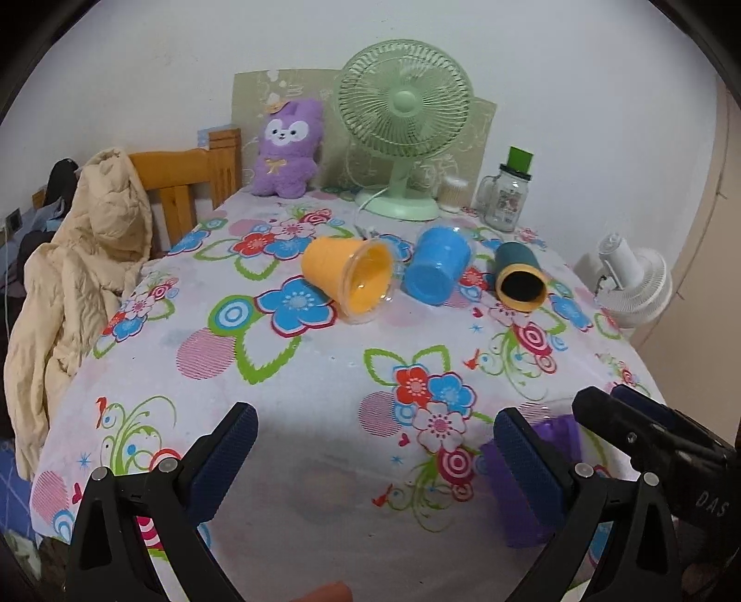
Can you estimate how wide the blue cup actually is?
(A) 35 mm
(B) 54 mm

(B)

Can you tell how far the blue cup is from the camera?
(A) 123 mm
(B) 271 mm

(B)

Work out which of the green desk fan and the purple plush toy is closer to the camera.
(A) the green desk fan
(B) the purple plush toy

(A)

